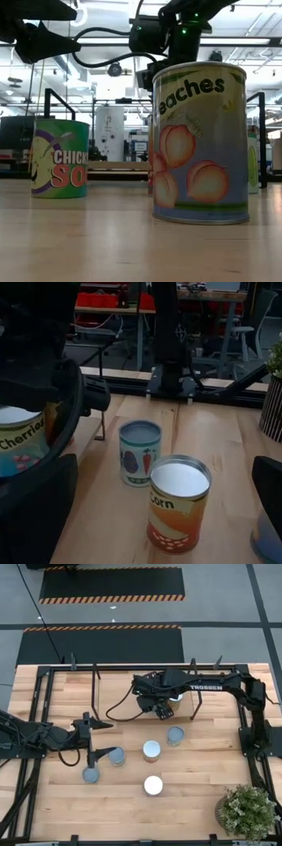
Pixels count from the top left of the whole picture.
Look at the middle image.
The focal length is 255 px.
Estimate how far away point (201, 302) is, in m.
3.086
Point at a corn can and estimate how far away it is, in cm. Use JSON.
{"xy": [178, 505], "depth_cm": 26.5}
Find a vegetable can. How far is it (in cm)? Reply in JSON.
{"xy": [139, 452], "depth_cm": 36.2}
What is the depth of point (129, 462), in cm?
37.5
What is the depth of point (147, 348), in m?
3.582
